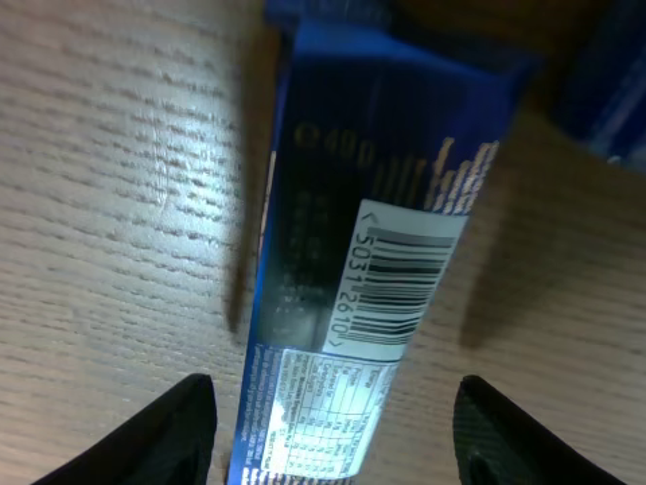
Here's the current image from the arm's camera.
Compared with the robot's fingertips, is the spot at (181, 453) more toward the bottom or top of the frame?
bottom

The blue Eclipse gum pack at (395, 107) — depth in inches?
2

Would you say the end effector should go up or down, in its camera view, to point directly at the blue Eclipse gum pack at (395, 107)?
up

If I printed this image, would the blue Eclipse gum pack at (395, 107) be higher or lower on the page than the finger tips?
higher

